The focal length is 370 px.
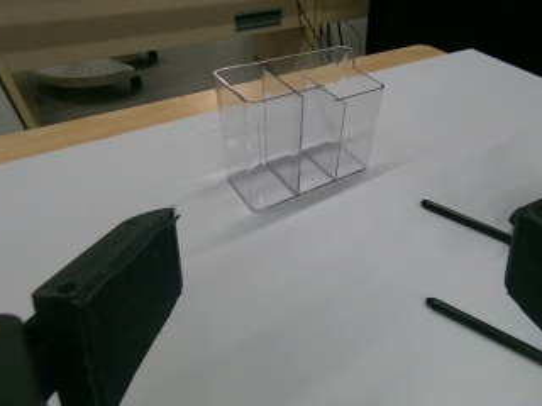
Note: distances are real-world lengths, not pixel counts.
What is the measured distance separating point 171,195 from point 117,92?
1.728 m

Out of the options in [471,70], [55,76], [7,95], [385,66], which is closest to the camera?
[471,70]

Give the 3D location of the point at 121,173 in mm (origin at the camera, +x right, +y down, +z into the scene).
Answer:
(-137, -27, 353)

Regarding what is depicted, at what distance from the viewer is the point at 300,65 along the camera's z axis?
1.016ft

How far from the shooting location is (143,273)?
81mm

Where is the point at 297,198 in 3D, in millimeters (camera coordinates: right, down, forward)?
(24, -4, 323)

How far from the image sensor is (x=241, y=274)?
26.3 cm

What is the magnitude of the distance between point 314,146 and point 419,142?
161mm

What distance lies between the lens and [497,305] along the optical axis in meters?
0.238

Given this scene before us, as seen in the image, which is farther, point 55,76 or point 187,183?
point 55,76

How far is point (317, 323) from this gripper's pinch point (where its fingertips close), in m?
0.140

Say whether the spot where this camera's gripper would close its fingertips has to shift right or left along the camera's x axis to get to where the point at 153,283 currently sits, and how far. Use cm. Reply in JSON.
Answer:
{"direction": "left", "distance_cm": 4.7}

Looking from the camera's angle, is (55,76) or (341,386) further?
(55,76)

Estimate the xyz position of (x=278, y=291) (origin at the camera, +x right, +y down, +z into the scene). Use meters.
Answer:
(0.006, 0.061, 0.252)

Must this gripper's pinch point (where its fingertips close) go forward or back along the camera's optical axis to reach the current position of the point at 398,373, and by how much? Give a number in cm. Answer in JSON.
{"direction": "forward", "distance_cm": 9.6}

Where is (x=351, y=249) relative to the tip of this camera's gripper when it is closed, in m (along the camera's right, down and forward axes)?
(0.042, 0.028, 0.167)

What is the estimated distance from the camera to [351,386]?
8.00 inches

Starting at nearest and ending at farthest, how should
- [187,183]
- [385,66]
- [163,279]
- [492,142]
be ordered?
[163,279] → [187,183] → [492,142] → [385,66]

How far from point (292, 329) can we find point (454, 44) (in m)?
1.494

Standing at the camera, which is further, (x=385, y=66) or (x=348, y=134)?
(x=385, y=66)

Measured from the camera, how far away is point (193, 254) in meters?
0.278

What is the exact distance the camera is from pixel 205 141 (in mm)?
392

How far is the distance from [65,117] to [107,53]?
479mm

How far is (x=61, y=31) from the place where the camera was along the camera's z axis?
1.229m

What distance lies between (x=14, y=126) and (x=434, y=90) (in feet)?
4.405

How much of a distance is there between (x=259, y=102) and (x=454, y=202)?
7.81 inches

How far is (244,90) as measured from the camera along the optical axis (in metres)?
0.290
